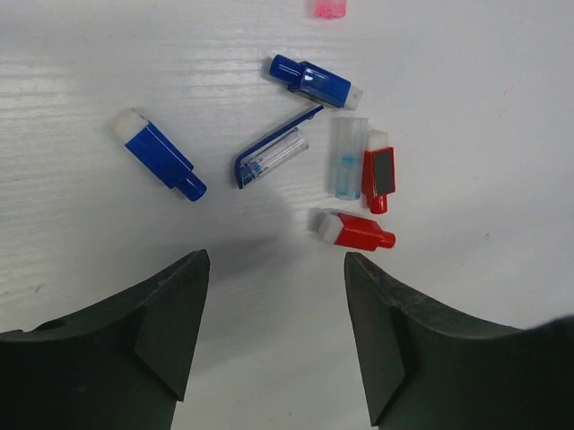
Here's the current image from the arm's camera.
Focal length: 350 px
forward reach from fingertips to the blue cap at (283, 69)	5.3 cm
fingertip-to-blue cap at (283, 69) lateral offset	right: 0.4 cm
